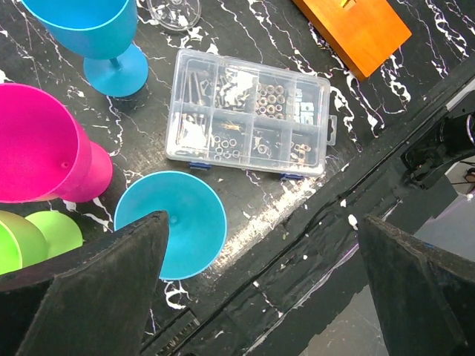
Reading the objects left to right like words in a sentence, does the pink cup at (31, 159) come after or before the blue cup at (169, 190)?
Before.
Would moving the gripper leftward in the image take it from the pink cup at (31, 159) toward the blue cup at (169, 190)?
No.
